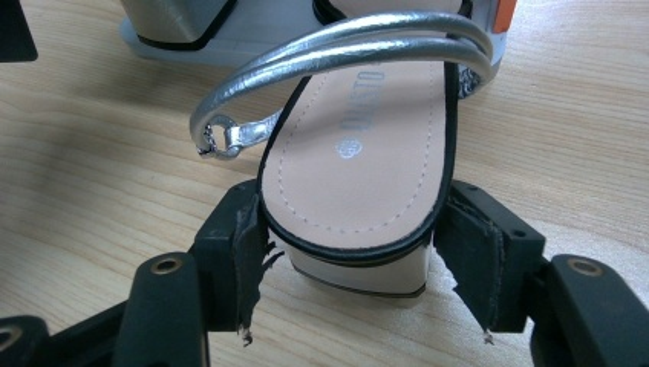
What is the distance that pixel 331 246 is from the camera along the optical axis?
0.067 m

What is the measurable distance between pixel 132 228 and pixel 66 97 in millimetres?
123

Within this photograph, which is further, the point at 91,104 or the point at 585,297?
the point at 91,104

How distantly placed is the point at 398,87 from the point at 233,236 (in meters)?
0.054

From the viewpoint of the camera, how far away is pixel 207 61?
0.206m

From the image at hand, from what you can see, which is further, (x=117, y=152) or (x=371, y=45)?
(x=117, y=152)

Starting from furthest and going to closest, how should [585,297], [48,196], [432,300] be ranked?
[48,196] > [432,300] > [585,297]

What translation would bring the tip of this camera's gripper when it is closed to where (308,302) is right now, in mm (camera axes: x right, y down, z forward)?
(-15, 41, 21)

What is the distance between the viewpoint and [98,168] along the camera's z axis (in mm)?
186

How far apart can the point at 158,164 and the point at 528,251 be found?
17.4 centimetres

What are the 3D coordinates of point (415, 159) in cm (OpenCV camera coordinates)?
(2.0, -0.5, 7.3)

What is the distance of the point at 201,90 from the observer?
199 millimetres

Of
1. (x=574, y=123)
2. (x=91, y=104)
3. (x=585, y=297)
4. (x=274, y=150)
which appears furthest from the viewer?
(x=91, y=104)

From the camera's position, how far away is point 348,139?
0.078m

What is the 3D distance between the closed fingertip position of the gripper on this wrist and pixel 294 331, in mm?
58

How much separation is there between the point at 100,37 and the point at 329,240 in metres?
0.270

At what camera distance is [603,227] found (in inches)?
4.98

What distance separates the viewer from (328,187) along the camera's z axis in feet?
0.240

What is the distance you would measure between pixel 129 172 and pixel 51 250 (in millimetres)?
53

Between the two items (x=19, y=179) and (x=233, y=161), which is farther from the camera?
(x=19, y=179)

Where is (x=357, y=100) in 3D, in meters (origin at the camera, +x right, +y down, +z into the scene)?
(0.009, -0.021, 0.084)

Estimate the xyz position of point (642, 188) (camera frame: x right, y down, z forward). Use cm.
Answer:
(12.5, 0.2, 13.0)

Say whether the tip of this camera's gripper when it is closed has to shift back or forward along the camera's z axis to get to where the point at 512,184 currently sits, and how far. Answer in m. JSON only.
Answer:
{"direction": "forward", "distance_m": 0.028}

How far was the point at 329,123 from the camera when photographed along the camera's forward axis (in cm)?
8.2

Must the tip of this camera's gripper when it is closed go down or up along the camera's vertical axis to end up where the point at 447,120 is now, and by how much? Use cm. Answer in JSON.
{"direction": "up", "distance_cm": 2.1}

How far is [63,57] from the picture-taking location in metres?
0.240

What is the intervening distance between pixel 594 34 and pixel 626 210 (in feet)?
0.315
